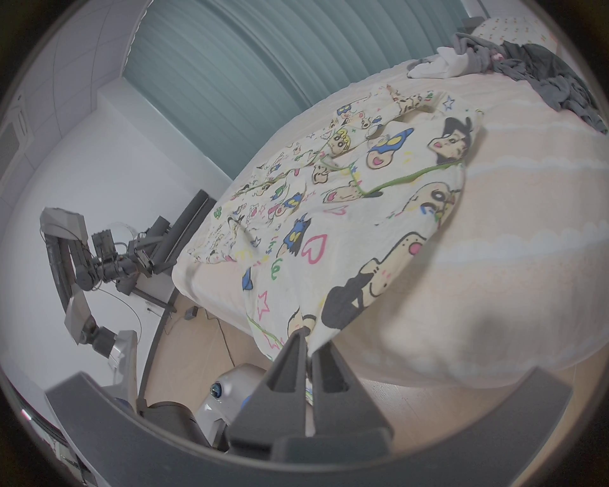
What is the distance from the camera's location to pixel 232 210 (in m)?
0.45

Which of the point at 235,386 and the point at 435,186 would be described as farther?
the point at 235,386

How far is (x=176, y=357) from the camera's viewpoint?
1.01 metres

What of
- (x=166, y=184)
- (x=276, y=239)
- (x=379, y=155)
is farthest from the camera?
(x=166, y=184)

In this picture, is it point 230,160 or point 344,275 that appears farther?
point 230,160

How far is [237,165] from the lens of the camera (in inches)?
84.84

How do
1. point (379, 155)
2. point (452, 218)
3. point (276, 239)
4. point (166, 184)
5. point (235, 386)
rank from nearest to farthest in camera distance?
point (452, 218) → point (379, 155) → point (276, 239) → point (235, 386) → point (166, 184)

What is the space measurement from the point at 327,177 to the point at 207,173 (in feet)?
8.39

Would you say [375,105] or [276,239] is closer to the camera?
[276,239]

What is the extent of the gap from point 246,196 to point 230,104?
179.0 centimetres

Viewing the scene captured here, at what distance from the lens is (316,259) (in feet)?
0.36

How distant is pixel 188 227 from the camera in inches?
73.01

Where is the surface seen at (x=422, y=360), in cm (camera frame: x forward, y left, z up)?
(7.1, -7.1, -6.9)

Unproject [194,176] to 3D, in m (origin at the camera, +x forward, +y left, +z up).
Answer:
(1.953, 1.543, 0.958)

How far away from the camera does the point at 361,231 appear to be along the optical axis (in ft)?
0.34

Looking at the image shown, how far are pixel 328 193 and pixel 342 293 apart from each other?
0.416 ft

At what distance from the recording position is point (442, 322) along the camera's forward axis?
67 mm

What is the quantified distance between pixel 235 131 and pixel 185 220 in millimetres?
1289

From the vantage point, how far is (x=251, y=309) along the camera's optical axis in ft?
0.47

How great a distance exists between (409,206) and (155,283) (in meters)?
2.59

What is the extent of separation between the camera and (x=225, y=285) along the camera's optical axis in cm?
24.0

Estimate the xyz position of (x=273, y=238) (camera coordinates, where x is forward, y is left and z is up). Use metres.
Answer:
(0.187, 0.035, 0.007)

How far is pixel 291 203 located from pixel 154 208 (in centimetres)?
239.9
